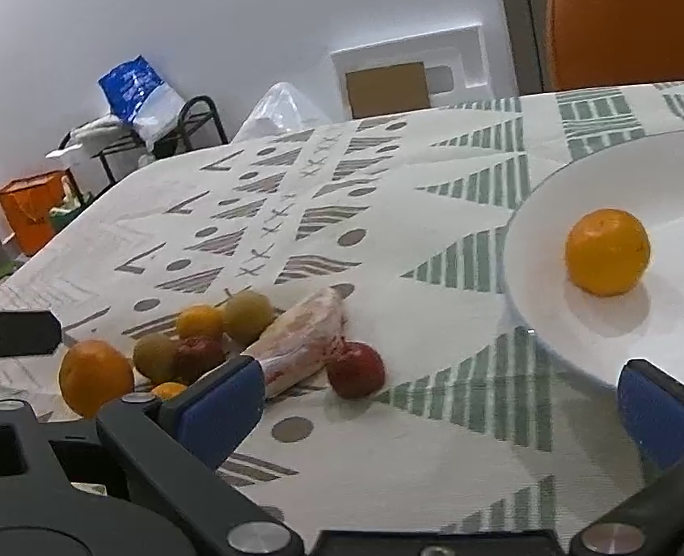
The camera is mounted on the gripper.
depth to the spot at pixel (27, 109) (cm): 224.6
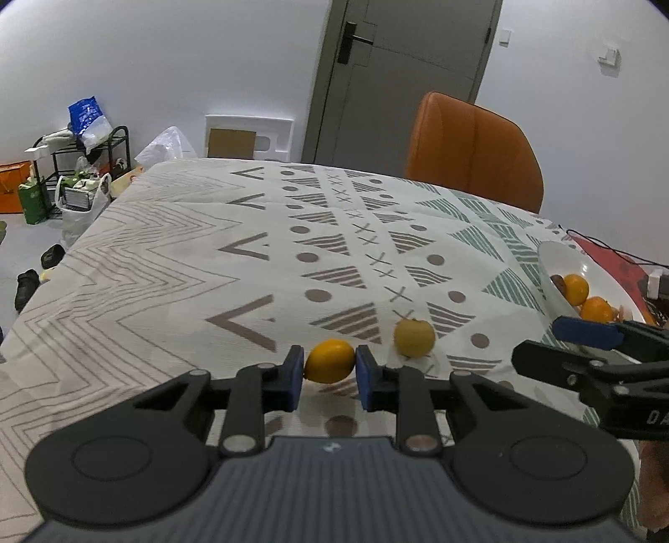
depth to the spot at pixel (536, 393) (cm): 18.8
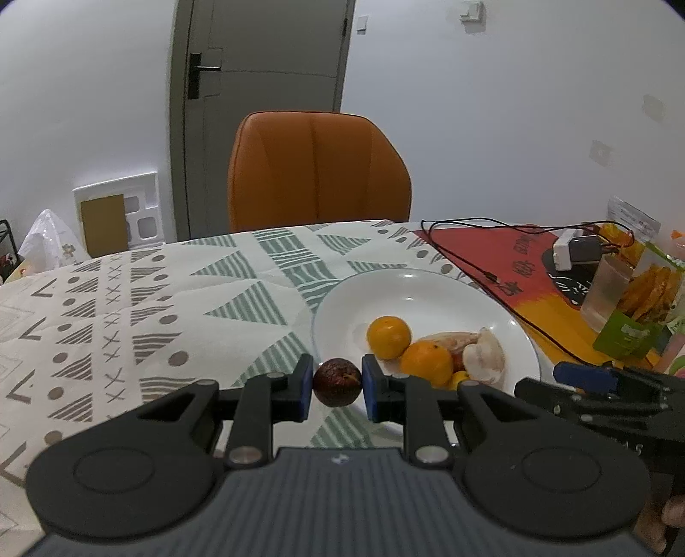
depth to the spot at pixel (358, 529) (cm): 4.0
